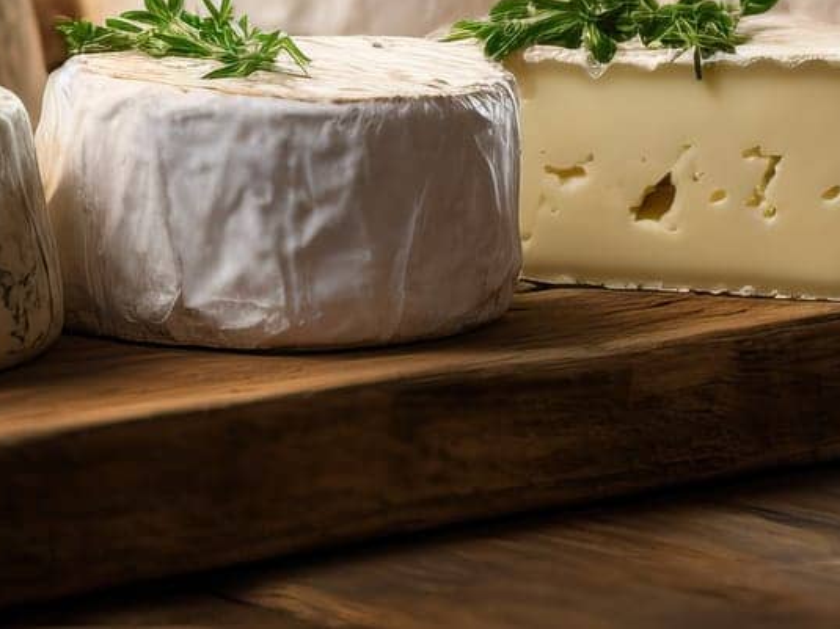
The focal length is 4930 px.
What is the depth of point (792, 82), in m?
1.02
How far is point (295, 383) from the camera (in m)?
0.95
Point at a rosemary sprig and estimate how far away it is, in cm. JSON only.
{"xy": [614, 18], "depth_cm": 103.5}
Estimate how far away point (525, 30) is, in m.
1.03
